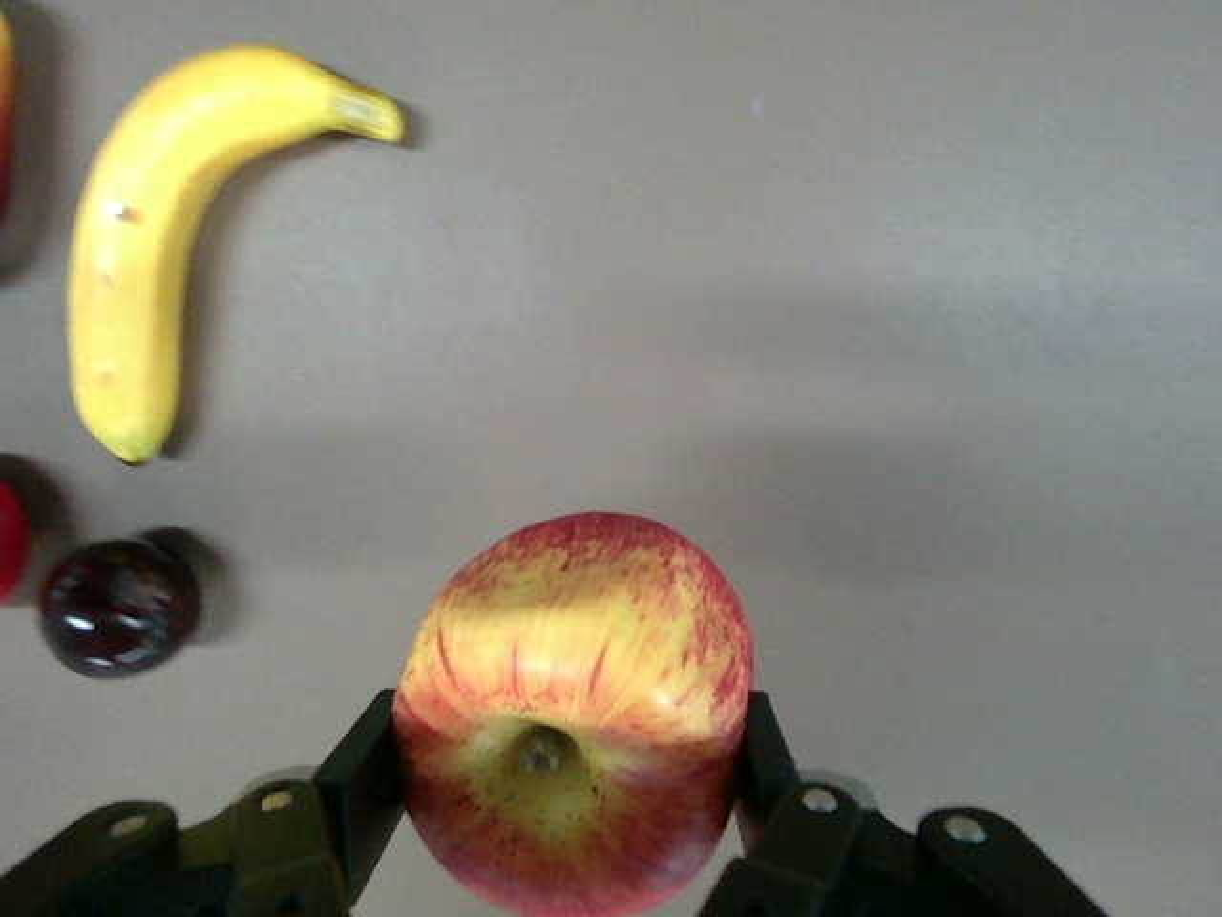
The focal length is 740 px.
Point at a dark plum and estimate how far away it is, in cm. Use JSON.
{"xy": [117, 604], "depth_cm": 30.2}
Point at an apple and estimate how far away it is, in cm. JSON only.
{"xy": [573, 707], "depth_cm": 11.8}
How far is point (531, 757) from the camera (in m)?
0.13
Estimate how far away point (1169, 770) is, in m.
0.38
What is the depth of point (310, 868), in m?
0.09
